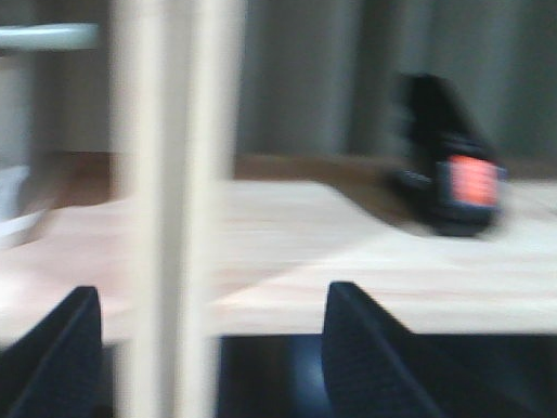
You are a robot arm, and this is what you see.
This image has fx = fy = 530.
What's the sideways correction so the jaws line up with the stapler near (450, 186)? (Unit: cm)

15.7 cm to the right

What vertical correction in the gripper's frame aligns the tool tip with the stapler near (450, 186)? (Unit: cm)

5.7 cm down

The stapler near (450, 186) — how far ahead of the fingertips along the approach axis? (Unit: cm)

21.9 cm

